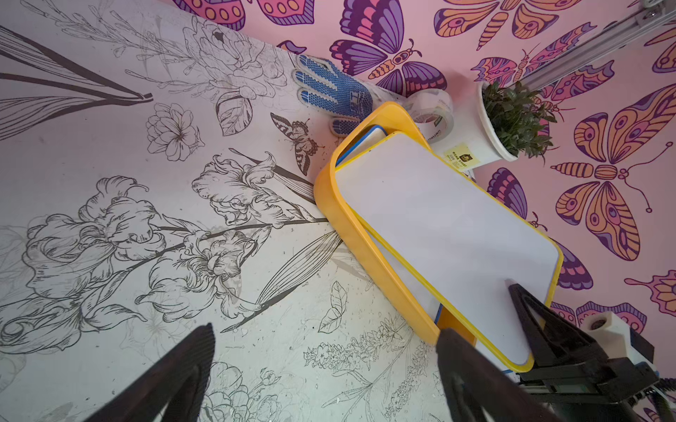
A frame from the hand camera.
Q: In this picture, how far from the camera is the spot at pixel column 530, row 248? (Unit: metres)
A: The depth of the spot at pixel column 530, row 248 is 0.320 m.
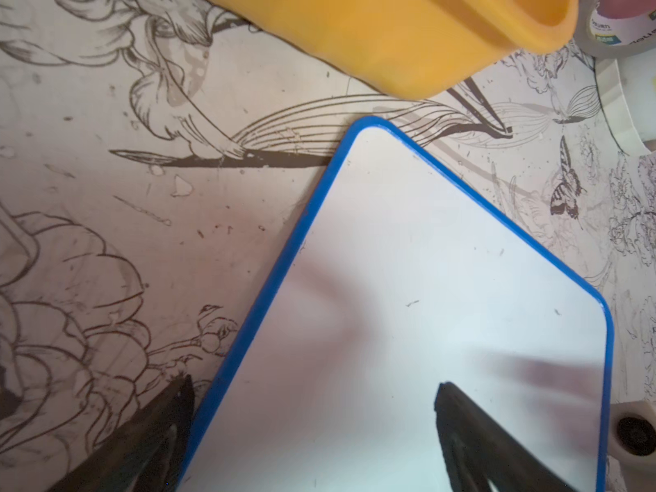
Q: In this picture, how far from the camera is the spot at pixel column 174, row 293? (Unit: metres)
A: The depth of the spot at pixel column 174, row 293 is 0.094 m.
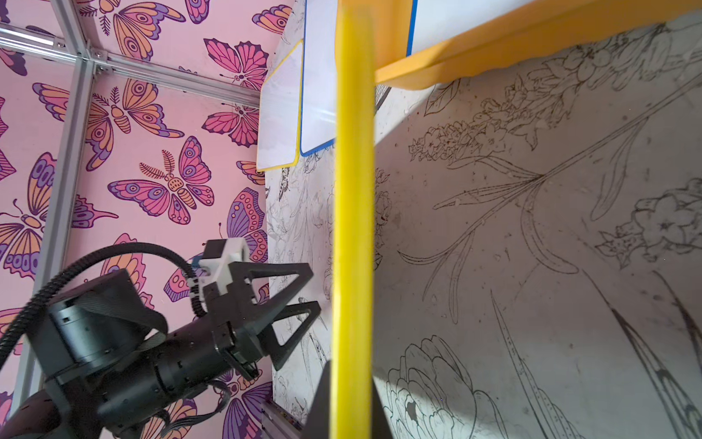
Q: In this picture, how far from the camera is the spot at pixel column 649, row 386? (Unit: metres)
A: The depth of the spot at pixel column 649, row 386 is 0.128 m.
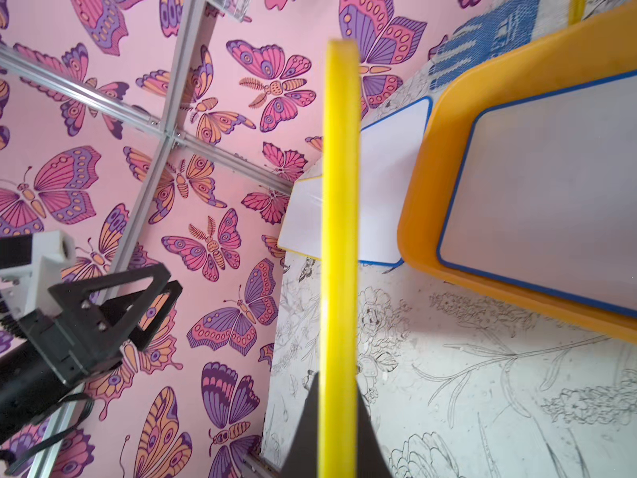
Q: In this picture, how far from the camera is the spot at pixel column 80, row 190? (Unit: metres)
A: The depth of the spot at pixel column 80, row 190 is 0.656 m.
